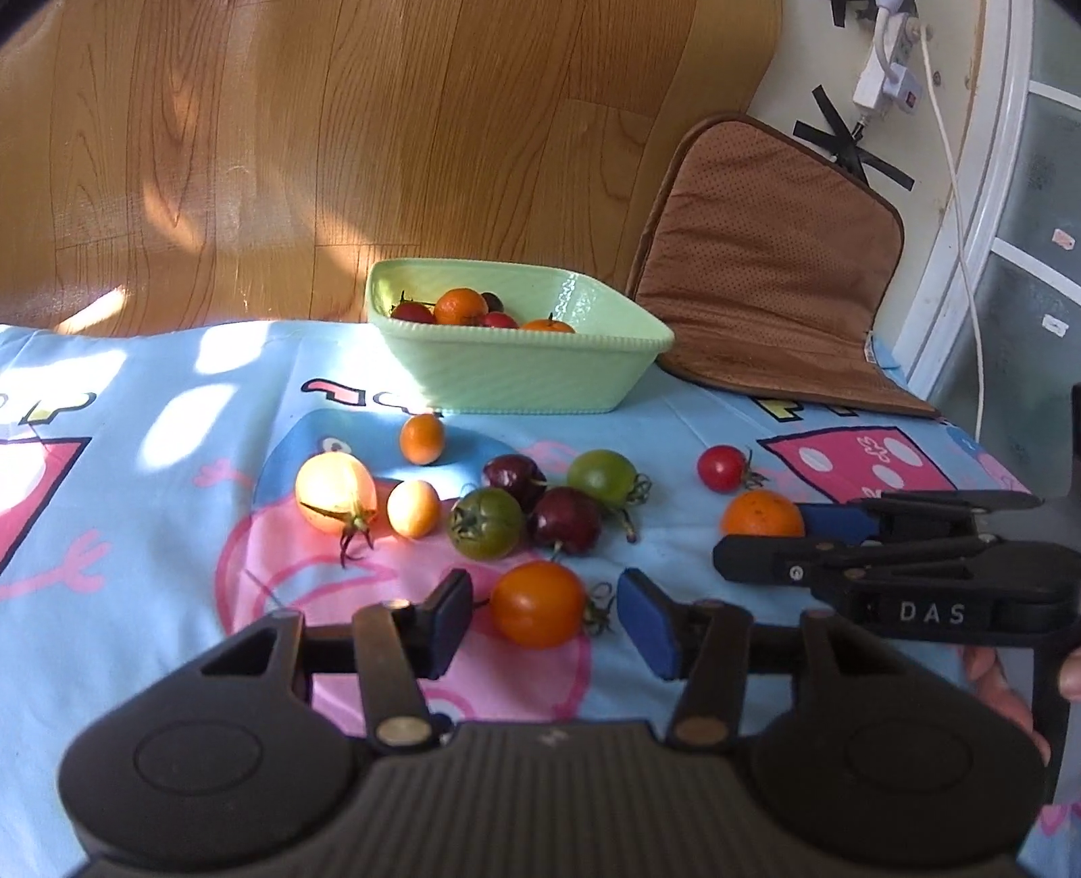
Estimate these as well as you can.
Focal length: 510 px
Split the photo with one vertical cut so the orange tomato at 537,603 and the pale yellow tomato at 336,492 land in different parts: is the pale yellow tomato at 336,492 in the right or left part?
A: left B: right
A

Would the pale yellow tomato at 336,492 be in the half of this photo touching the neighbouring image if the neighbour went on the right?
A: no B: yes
A

